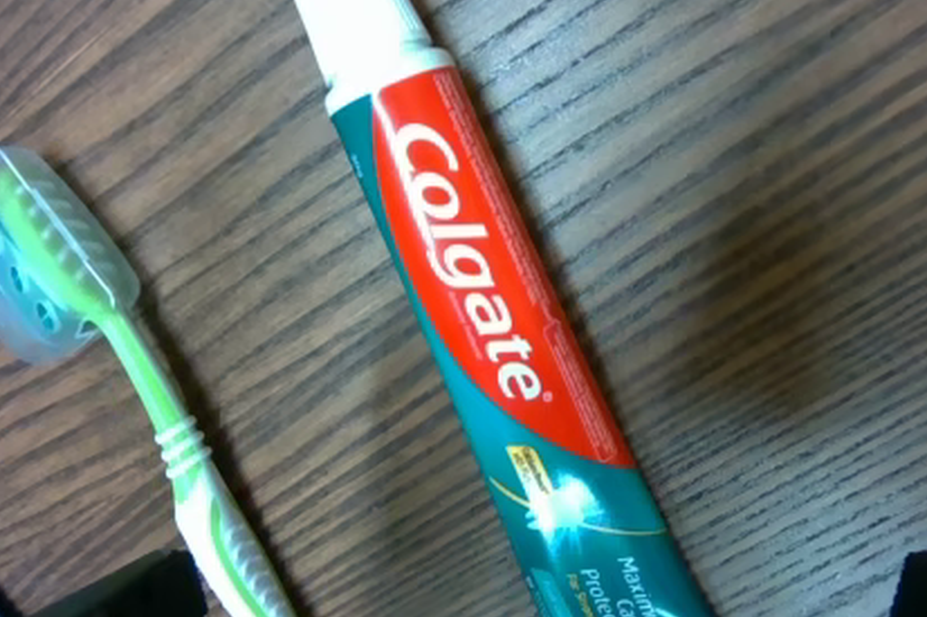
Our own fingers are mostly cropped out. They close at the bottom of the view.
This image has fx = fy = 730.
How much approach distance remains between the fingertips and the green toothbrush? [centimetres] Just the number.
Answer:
5.1
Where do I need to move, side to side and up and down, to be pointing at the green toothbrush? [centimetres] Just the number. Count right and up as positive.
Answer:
(-9.3, 3.6)
